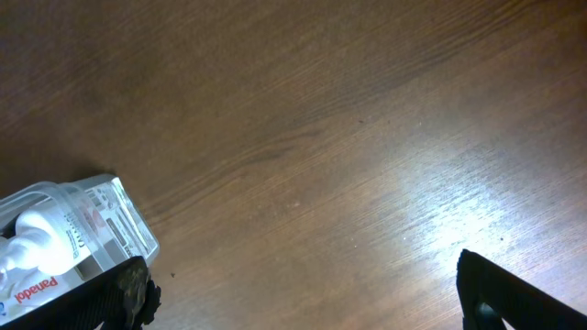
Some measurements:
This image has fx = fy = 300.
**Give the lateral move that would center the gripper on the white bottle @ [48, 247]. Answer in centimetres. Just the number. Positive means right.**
-20.2

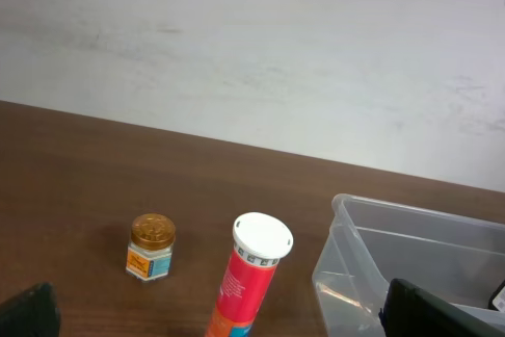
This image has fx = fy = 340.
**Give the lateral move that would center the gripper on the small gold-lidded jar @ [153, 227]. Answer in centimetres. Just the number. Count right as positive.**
-6.3

